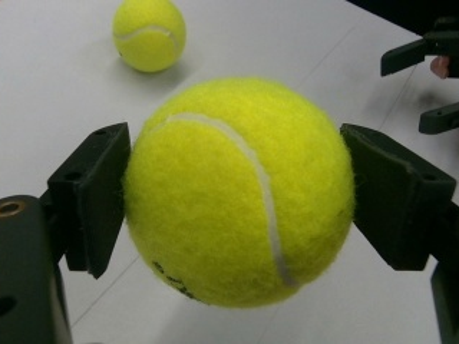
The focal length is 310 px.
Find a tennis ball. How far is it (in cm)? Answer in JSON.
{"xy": [237, 179], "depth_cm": 7.6}
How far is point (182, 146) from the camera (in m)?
0.08
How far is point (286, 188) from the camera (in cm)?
7.6
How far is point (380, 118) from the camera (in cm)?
32.2
